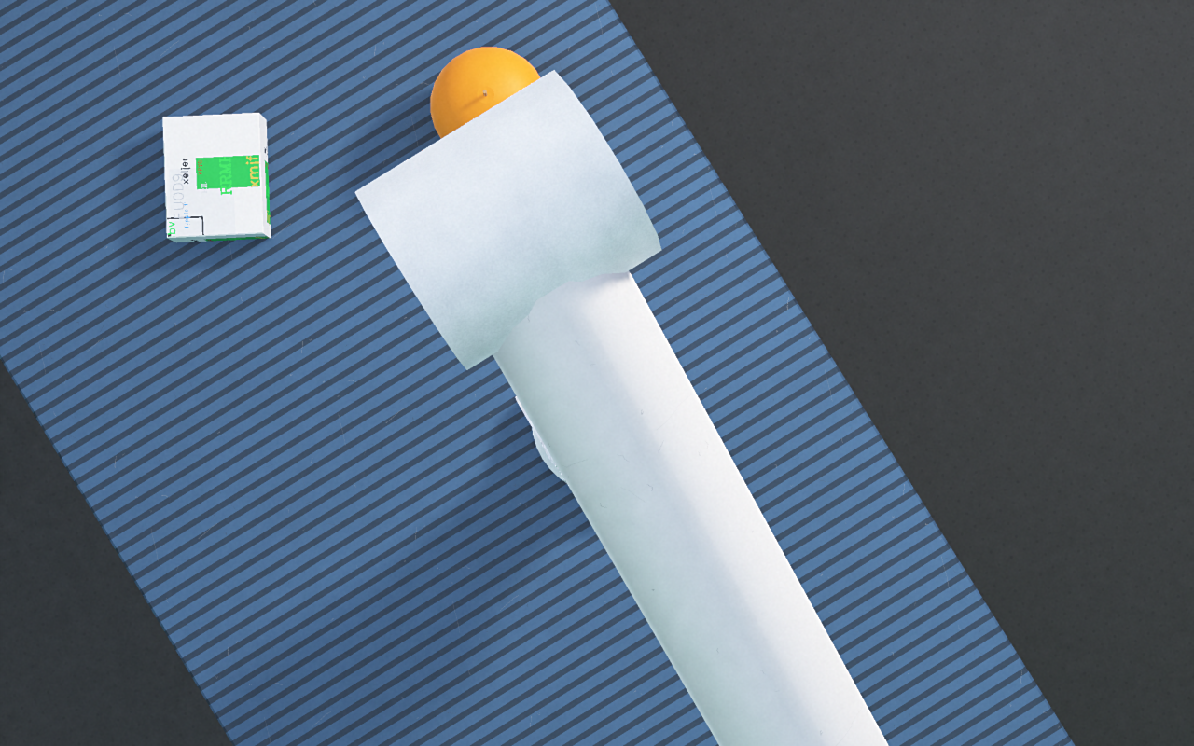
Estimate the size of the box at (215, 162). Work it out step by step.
Physical span ≈ 8.9 cm
Edges: (214, 115), (218, 240)
Span in the image = √((218 − 214)² + (240 − 115)²) = 125 px
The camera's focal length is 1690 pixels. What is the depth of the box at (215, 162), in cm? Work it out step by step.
Distance = focal length × physical span ÷ span in the image = 1690 × 8.9 ÷ 125 = 120.3 cm
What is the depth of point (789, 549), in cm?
121.8
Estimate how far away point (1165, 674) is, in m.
1.865
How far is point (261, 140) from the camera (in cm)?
121.2
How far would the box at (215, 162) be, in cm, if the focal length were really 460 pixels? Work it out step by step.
Distance = focal length × physical span ÷ span in the image = 460 × 8.9 ÷ 125 = 32.8 cm
